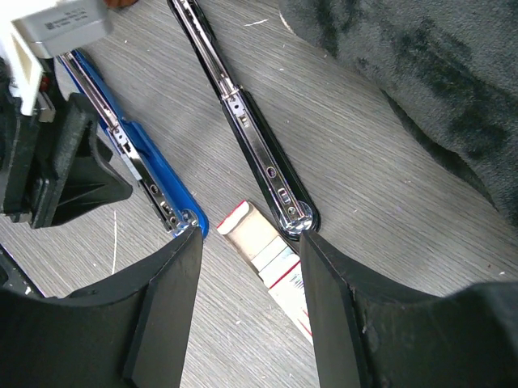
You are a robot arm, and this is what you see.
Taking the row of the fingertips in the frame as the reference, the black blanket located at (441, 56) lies above it.
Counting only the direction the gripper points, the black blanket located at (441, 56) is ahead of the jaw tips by 6.9 centimeters.
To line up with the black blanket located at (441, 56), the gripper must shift right.
